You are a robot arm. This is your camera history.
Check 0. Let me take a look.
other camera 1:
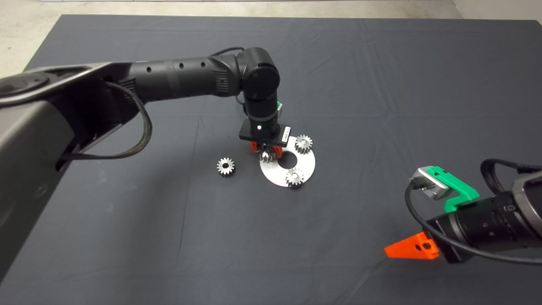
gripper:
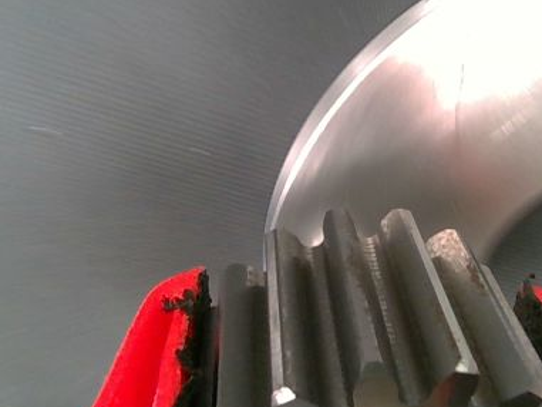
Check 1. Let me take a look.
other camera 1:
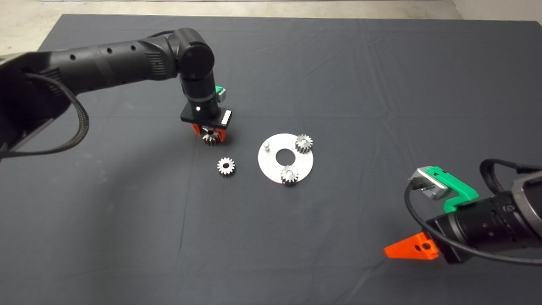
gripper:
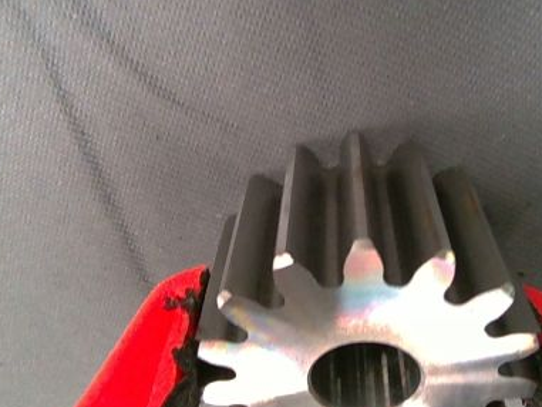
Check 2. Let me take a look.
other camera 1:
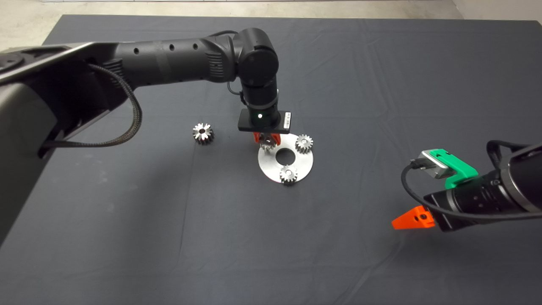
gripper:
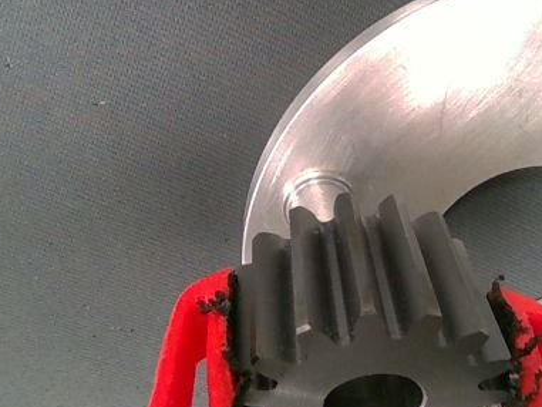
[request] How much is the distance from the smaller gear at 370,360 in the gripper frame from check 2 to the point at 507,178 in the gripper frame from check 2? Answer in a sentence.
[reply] Measured in 3D, the distance from the smaller gear at 370,360 in the gripper frame from check 2 to the point at 507,178 in the gripper frame from check 2 is 3.1 inches.
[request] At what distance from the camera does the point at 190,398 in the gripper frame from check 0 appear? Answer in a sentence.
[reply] The depth of the point at 190,398 in the gripper frame from check 0 is 2.9 inches.
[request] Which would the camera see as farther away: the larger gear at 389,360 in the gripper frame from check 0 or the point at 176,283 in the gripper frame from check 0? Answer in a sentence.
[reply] Ranking the larger gear at 389,360 in the gripper frame from check 0 and the point at 176,283 in the gripper frame from check 0 by depth, the farther comes out as the point at 176,283 in the gripper frame from check 0.
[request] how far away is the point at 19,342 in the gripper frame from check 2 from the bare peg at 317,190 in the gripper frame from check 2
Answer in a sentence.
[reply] A straight line from the bare peg at 317,190 in the gripper frame from check 2 to the point at 19,342 in the gripper frame from check 2 would be 3.8 inches long.
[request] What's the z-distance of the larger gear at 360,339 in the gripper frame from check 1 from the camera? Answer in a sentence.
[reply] The larger gear at 360,339 in the gripper frame from check 1 lies at roughly 2.9 inches from the camera.
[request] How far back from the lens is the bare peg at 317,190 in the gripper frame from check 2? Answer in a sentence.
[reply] The range from the camera to the bare peg at 317,190 in the gripper frame from check 2 is 4.8 inches.
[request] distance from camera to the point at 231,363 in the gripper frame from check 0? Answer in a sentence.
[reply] The camera is separated from the point at 231,363 in the gripper frame from check 0 by 2.9 inches.
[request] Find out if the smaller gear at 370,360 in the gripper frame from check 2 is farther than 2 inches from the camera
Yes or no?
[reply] Yes.
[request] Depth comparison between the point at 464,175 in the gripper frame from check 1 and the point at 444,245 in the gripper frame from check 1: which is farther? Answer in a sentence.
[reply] Of the two, the point at 464,175 in the gripper frame from check 1 and the point at 444,245 in the gripper frame from check 1, the farther is the point at 464,175 in the gripper frame from check 1.
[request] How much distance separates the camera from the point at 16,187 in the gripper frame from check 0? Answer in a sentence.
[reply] The depth of the point at 16,187 in the gripper frame from check 0 is 4.3 inches.
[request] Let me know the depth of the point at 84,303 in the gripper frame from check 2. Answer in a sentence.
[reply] The point at 84,303 in the gripper frame from check 2 has a depth from the camera of 6.1 inches.
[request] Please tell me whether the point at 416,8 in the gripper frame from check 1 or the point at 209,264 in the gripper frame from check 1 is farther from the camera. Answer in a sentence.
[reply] For the point at 416,8 in the gripper frame from check 1 versus the point at 209,264 in the gripper frame from check 1, the deeper object is the point at 209,264 in the gripper frame from check 1.
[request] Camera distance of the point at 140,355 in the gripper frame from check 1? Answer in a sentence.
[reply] The depth at the point at 140,355 in the gripper frame from check 1 is 2.9 inches.
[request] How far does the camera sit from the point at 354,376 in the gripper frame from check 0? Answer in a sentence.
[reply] The depth at the point at 354,376 in the gripper frame from check 0 is 2.6 inches.
